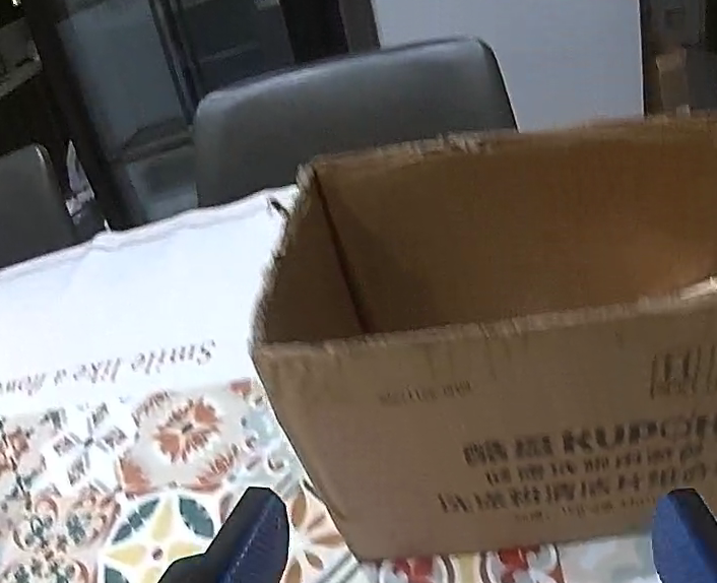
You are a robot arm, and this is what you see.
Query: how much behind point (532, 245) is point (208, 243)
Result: 295 millimetres
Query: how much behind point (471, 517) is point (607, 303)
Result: 94 millimetres
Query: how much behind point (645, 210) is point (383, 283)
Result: 50 millimetres
